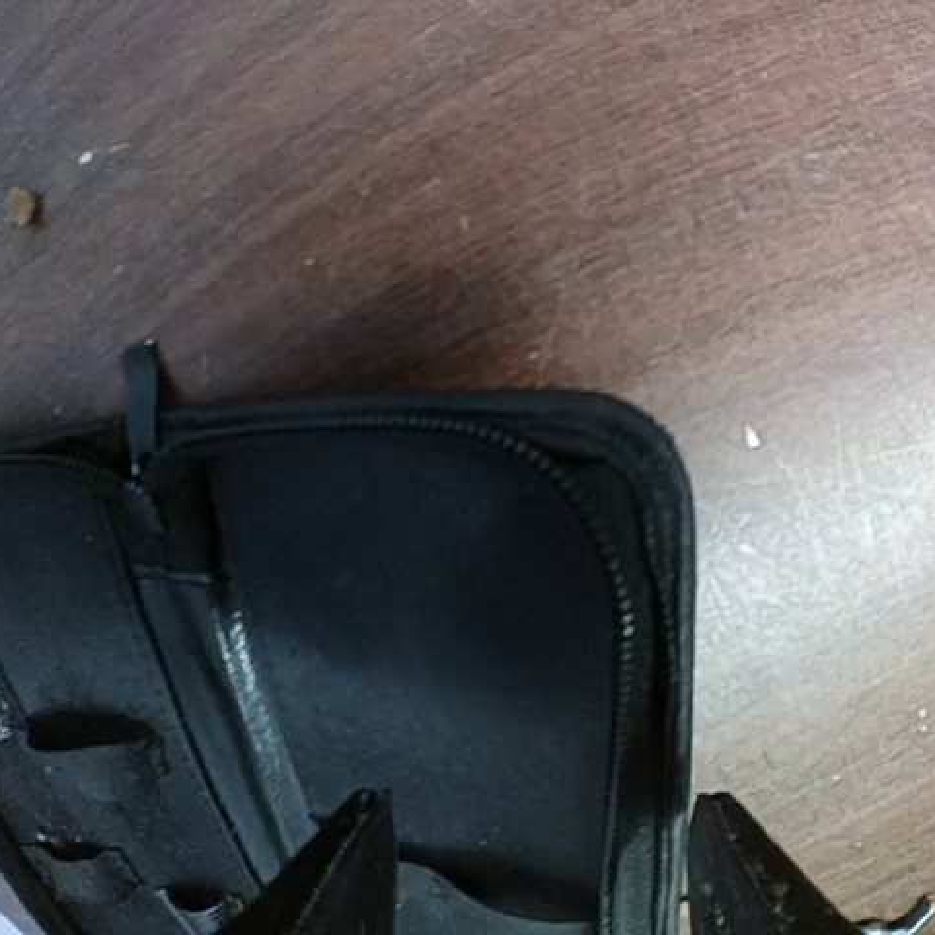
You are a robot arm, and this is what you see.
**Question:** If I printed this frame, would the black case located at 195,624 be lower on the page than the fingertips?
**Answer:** no

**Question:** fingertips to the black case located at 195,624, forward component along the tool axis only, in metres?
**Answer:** roughly 0.040 m

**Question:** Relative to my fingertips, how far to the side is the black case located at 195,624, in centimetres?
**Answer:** 7.5 cm left

